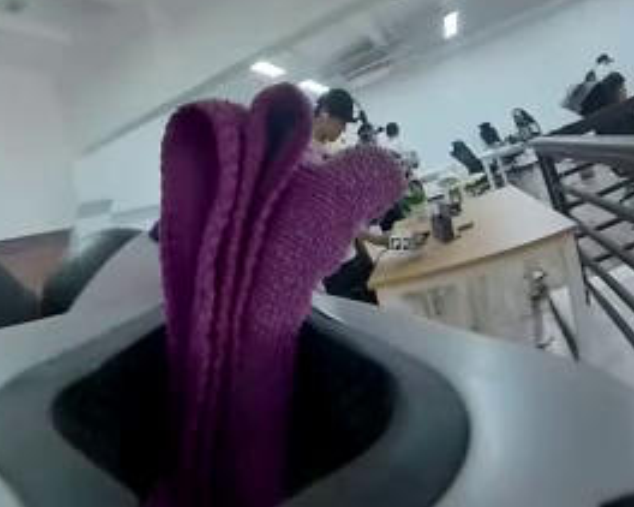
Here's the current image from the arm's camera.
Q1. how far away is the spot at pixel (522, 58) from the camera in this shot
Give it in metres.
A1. 5.604 m

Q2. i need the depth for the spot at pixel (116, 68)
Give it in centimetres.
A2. 277.5 cm

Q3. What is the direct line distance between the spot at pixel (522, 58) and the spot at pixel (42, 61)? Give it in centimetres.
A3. 743.9 cm

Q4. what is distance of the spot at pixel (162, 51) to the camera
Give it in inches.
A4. 101.2 in

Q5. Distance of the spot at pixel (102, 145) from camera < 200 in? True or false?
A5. true

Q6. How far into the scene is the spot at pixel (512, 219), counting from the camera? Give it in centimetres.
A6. 177.5 cm

